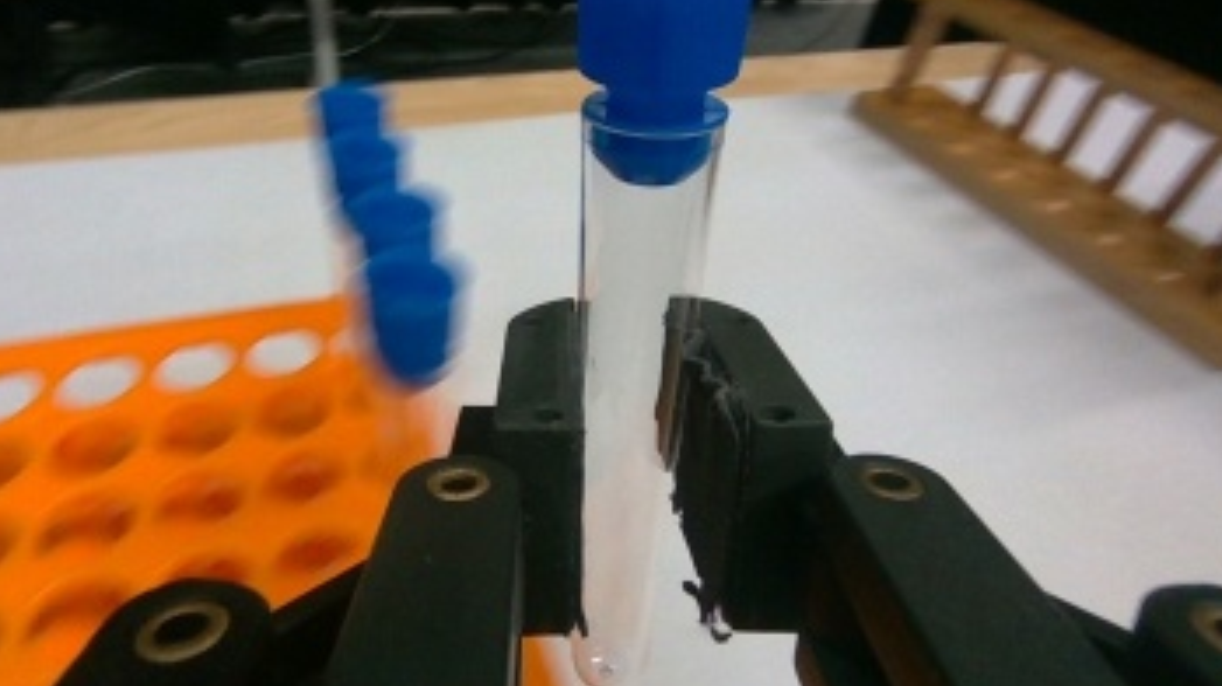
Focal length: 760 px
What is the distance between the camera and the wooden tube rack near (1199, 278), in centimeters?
34.4cm.
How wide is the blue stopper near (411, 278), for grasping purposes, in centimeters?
My estimate is 1.2cm.
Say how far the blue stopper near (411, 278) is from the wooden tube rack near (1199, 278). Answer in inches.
I get 15.3in.
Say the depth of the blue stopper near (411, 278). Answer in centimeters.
That's 11.8cm.
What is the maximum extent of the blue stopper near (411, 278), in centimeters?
2.1cm end to end.
